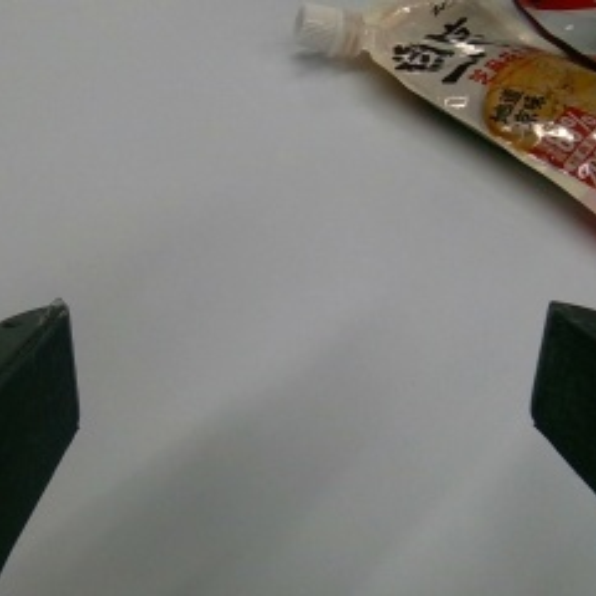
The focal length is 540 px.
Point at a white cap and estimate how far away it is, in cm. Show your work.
Location: (329, 31)
Endpoints: (295, 25), (359, 36)
Span in the image = sqrt((359 - 295)**2 + (36 - 25)**2) = 65 px
Real span ~ 2.7 cm
Distance from the camera = focal length * real span / span in the image = 540 * 2.7 / 65 = 22.4 cm
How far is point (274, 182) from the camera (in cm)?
19.6
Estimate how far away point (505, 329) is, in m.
0.16
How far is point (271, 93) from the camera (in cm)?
22.5
